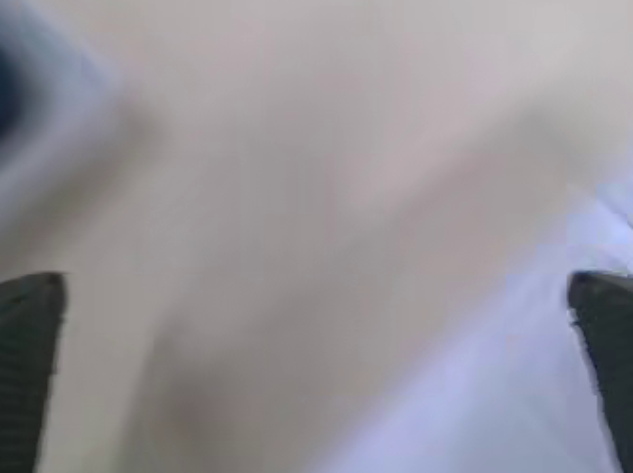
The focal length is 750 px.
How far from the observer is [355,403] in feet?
0.413

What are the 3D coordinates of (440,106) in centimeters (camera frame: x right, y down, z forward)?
(2.6, -2.7, 15.9)

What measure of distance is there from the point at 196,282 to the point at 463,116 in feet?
0.222

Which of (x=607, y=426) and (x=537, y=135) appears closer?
(x=607, y=426)

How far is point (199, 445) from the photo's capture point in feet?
0.385

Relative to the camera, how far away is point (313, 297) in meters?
0.134

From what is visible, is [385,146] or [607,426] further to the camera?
[385,146]

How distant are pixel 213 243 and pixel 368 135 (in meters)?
0.040

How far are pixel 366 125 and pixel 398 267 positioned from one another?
0.031 metres

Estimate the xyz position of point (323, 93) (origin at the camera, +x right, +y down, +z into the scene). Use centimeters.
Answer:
(0.1, -2.9, 15.4)

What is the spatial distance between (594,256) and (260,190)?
0.065m

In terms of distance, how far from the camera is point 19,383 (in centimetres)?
8.0

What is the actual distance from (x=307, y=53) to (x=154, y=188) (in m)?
0.046

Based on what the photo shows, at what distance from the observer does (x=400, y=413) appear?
127 mm

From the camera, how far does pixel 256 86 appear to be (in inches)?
5.93

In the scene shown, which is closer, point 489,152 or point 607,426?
point 607,426

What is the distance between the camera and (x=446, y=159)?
0.153 meters

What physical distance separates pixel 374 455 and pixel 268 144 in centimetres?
6.1

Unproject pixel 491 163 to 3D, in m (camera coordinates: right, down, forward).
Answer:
(0.035, -0.015, 0.155)

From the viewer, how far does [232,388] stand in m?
0.123

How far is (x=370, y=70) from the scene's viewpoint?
159 millimetres
